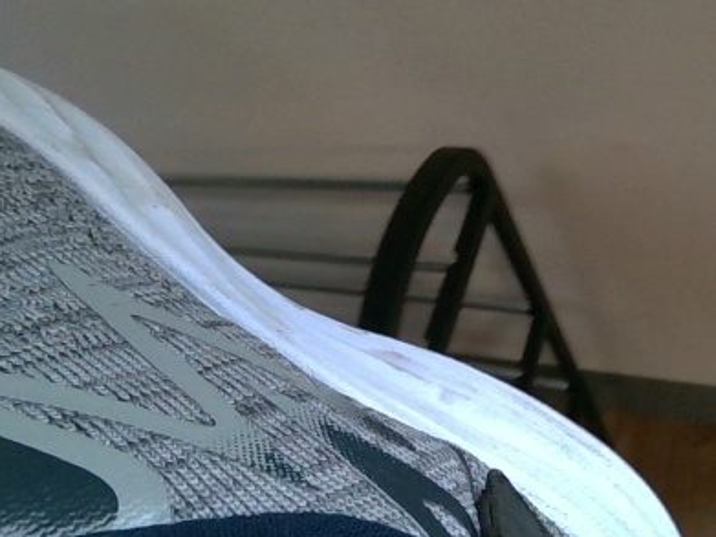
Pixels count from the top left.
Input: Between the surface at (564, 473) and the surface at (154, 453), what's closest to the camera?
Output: I'd say the surface at (154, 453).
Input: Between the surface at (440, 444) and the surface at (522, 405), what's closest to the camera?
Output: I'd say the surface at (440, 444).
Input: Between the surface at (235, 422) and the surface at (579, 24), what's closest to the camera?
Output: I'd say the surface at (235, 422).
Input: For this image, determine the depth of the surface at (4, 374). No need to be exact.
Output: The depth is 9 centimeters.
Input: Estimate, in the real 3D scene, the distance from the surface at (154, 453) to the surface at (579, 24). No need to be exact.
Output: ~36 centimeters
